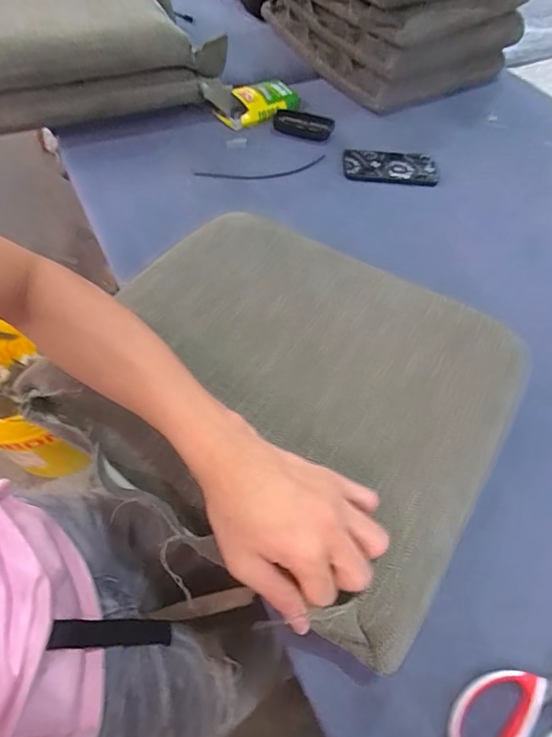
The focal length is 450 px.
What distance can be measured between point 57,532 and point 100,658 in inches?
5.08

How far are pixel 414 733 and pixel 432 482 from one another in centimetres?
19.8

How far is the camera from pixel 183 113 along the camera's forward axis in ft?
2.57

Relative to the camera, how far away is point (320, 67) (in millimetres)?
922

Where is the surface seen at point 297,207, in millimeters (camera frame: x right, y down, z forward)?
(36, -264, 734)

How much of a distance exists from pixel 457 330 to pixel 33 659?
0.49 m

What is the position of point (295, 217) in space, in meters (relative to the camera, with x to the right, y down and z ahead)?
(0.033, -0.247, 0.734)

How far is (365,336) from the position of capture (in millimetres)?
478

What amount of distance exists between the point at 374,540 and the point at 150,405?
0.20m

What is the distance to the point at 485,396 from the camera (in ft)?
1.48

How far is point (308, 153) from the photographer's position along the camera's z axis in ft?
2.54

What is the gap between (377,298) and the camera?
0.51 meters

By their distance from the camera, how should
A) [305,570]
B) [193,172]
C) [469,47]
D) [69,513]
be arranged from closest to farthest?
[305,570] < [69,513] < [193,172] < [469,47]

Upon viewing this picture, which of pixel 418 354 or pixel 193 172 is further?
pixel 193 172

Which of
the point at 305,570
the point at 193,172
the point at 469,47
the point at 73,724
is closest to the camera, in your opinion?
the point at 305,570

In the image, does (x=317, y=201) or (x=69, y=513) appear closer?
(x=69, y=513)

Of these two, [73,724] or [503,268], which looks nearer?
[73,724]

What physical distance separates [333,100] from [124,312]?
739 millimetres

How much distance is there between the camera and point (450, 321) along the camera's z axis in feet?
1.60

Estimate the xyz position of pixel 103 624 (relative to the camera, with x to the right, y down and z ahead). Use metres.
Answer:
(-0.165, 0.245, 0.428)

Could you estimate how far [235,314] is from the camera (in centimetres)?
49.2

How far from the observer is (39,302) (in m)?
0.37

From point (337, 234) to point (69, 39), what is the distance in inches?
20.04
